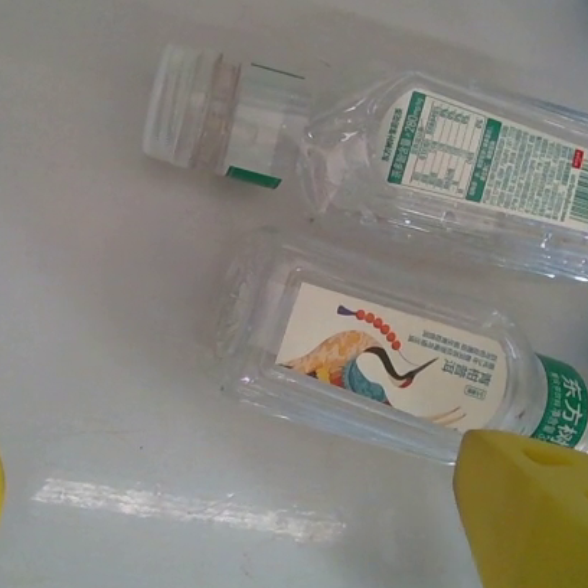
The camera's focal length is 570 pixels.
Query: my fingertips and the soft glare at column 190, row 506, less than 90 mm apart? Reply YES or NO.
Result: NO.
